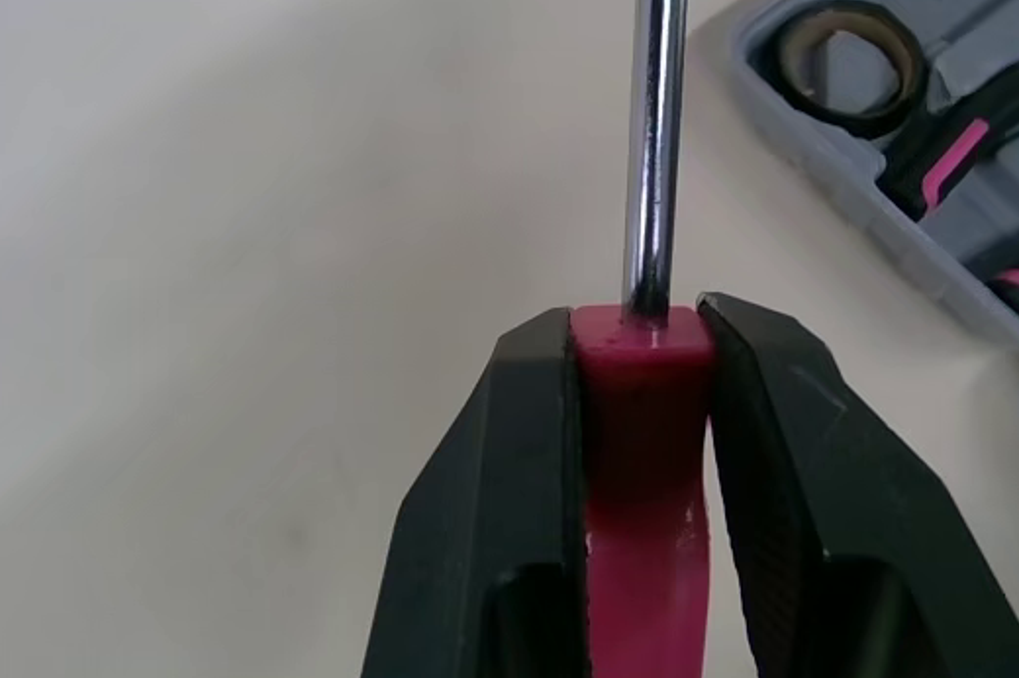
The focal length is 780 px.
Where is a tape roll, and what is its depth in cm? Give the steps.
Position in the image: (869, 22)
Endpoints: (794, 16), (904, 116)
Apparent size = sqrt((904 - 794)**2 + (116 - 16)**2) = 149 px
True size ~ 4.2 cm
Depth = focal length * true size / apparent size = 780 * 4.2 / 149 = 22.0 cm
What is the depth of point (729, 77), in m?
0.213
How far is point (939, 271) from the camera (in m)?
0.183
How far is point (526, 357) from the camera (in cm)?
8.2
